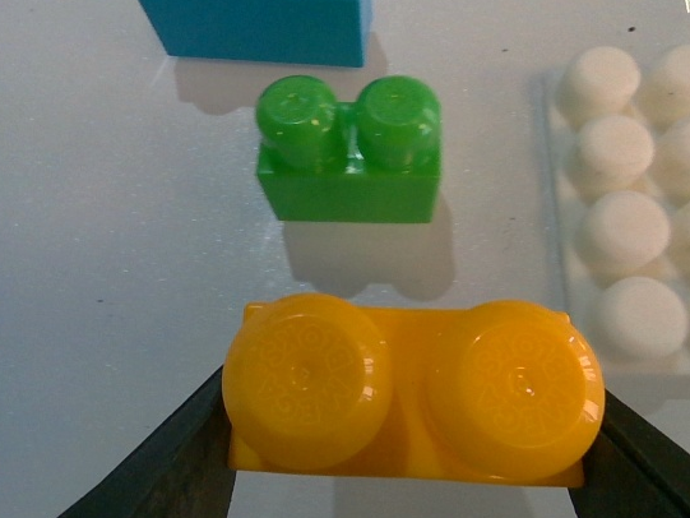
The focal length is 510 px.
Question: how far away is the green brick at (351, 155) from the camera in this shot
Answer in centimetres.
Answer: 17.1 cm

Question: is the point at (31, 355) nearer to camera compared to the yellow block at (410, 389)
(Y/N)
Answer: N

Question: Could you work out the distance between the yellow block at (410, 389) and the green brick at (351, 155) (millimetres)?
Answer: 105 mm

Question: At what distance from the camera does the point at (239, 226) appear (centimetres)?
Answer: 21.2 cm

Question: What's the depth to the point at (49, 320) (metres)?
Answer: 0.203 m

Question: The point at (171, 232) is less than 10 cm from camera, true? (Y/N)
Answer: N

